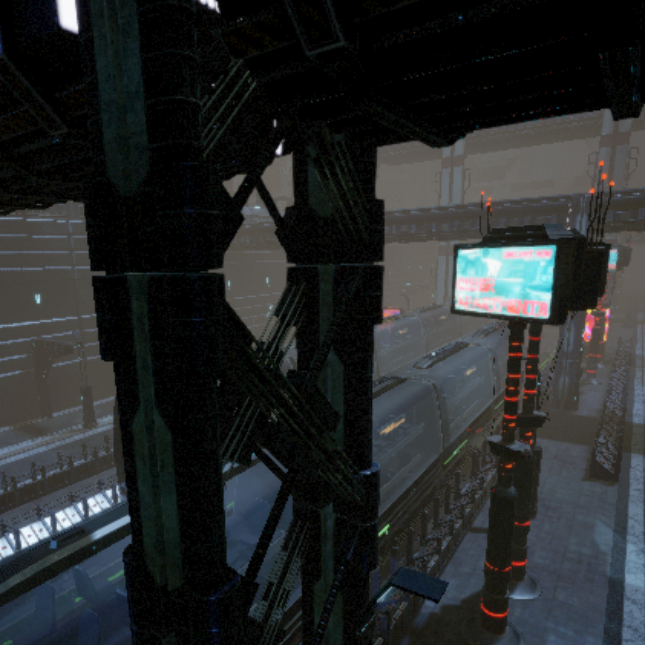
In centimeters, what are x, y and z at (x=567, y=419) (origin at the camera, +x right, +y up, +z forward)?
(1363, -559, 2850)

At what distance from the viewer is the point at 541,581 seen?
13.9 m

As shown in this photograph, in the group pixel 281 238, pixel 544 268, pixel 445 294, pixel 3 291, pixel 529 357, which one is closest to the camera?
pixel 281 238

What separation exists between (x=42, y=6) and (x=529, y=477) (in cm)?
1365

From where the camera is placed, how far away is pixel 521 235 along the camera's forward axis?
10.2m

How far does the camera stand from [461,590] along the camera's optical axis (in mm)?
13377

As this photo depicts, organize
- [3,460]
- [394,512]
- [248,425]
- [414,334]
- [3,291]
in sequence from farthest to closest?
[414,334] → [3,291] → [3,460] → [394,512] → [248,425]

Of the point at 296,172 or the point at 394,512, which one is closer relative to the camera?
the point at 296,172

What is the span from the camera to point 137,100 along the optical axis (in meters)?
3.13

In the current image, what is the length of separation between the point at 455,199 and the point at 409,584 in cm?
5381

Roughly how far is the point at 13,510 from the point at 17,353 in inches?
517

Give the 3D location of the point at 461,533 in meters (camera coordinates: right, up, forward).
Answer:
(4.52, -6.98, 15.88)

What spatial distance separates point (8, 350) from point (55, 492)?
1227 cm

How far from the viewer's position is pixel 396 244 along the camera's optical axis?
7516 centimetres

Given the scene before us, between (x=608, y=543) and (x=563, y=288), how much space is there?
11324 millimetres

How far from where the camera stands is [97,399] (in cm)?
3233

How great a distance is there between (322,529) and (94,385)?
3057cm

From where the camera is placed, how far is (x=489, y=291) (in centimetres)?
1059

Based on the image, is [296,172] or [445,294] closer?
[296,172]

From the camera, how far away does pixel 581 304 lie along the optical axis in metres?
9.62

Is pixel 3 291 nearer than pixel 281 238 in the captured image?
No

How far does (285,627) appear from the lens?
9571 millimetres

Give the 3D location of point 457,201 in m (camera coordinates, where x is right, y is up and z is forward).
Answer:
(13.95, 12.40, 55.08)
